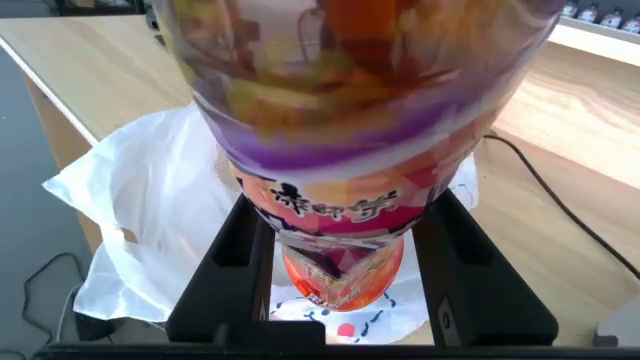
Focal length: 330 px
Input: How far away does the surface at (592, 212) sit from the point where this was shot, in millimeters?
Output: The surface at (592, 212) appears at a camera distance of 394 millimeters.
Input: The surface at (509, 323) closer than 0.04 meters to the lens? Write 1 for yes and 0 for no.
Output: 0
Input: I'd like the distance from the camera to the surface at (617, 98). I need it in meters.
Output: The camera is separated from the surface at (617, 98) by 0.430 meters.
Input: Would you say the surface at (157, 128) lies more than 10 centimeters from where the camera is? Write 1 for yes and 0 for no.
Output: 1
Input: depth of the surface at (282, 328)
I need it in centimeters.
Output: The surface at (282, 328) lies at roughly 6.5 centimeters from the camera.
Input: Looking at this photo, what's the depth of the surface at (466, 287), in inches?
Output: The distance from the camera to the surface at (466, 287) is 2.9 inches.
